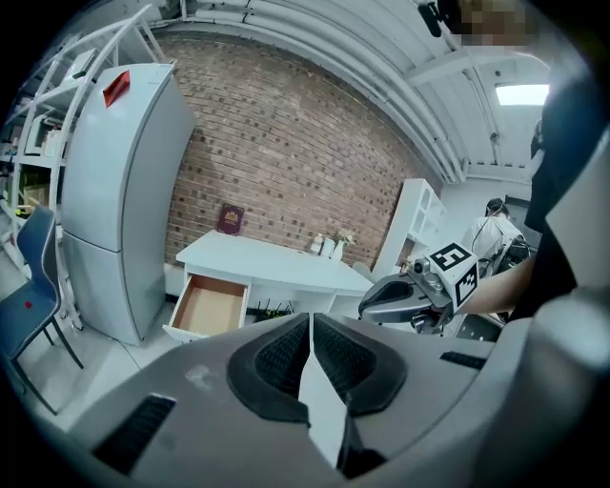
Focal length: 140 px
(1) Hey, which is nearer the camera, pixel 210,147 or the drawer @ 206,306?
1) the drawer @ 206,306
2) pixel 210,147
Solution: 1)
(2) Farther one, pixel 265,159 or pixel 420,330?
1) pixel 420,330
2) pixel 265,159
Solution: 2)
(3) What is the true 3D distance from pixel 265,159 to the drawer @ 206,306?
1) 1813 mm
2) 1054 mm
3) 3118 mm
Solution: 2)
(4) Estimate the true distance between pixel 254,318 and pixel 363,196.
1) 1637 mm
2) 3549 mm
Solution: 1)
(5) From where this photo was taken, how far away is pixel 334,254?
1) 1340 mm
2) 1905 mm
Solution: 1)
